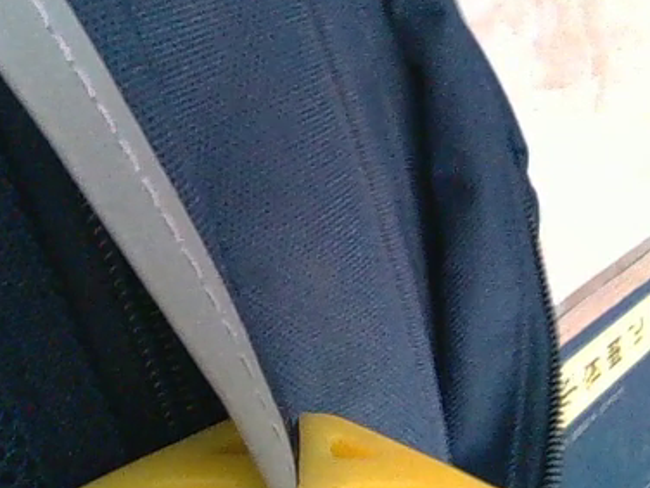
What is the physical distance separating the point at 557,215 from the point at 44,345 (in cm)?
26.3

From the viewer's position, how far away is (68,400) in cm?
9.3

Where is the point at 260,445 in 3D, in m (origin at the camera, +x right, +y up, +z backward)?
(-0.007, -0.021, -0.072)

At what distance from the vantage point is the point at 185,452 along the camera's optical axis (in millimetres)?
79

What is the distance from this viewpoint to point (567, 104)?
1.003ft

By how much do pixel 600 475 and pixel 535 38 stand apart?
0.210m

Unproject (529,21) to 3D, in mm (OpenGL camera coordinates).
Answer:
(86, 93, -284)

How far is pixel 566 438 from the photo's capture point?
1.039 ft

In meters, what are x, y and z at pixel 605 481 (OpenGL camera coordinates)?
(0.137, -0.116, -0.347)

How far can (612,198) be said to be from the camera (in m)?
0.337

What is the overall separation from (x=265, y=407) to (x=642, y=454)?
351 millimetres

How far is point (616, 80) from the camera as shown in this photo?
326 mm

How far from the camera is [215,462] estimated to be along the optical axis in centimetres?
7.7

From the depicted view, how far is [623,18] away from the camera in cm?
32.2

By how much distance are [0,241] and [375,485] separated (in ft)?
0.187

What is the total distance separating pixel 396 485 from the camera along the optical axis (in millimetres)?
74
